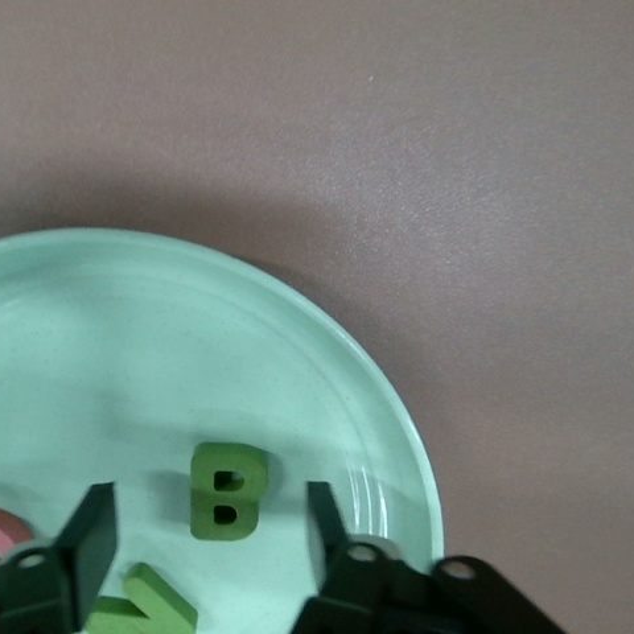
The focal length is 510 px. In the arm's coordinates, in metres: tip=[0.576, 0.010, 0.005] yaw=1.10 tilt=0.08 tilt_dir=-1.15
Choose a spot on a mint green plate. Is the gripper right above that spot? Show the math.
Mint green plate: pixel (45, 363)
Where the gripper would land: (209, 505)
Gap right in the image ≈ -0.051 m
Gap up in the image ≈ 0.046 m
Image right, in the arm's axes = (cos(yaw), sin(yaw)) = (cos(1.10), sin(1.10)) = (0.454, 0.891)
Image up, in the arm's axes = (-sin(yaw), cos(yaw)) = (-0.891, 0.454)
Move = gap right · image right + gap up · image up = -0.051 · (0.454, 0.891) + 0.046 · (-0.891, 0.454) = (-0.064, -0.025) m
Goal = tip + move = (0.576, 0.010) + (-0.064, -0.025) = (0.512, -0.015) m
Distance to move = √((-0.064)² + (-0.025)²) = 0.069 m
Lined up (within 0.02 m)? 0.069 ≥ 0.02, so no
